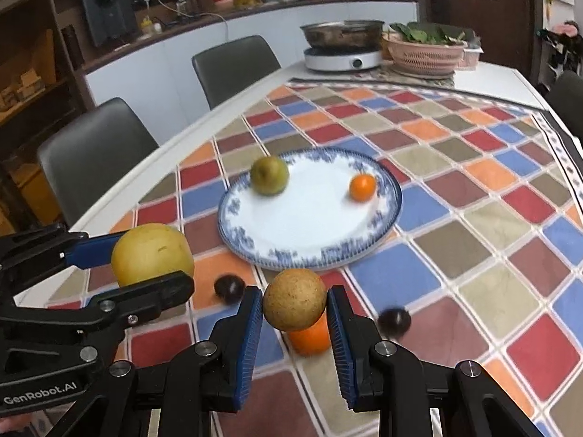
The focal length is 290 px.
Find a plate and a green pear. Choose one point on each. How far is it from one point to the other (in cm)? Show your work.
Plate: at (312, 226), depth: about 31.7 cm
Green pear: at (270, 173), depth: about 34.8 cm
Difference in the image plane: about 7.9 cm
Depth difference = 34.8 - 31.7 = 3.1 cm
Distance = sqrt(difference in the image plane^2 + depth difference^2) = sqrt(7.9^2 + 3.1^2) = 8.5 cm
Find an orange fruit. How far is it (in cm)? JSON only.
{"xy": [361, 184], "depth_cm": 32.2}
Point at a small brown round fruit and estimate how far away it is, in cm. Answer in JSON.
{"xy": [296, 294], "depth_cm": 11.0}
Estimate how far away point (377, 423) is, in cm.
16.1
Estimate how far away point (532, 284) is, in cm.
20.9
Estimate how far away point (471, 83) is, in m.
0.635
